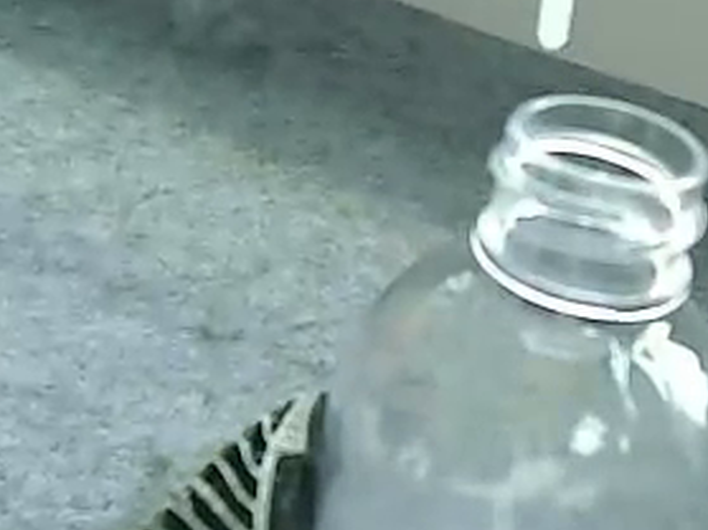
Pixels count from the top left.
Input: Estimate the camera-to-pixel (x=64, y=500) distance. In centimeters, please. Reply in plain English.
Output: Close to 26.9 cm.
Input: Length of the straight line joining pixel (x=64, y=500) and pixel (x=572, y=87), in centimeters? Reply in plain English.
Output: Just about 27.3 cm.
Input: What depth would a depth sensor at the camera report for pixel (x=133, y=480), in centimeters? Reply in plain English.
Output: It's about 27.6 cm away.
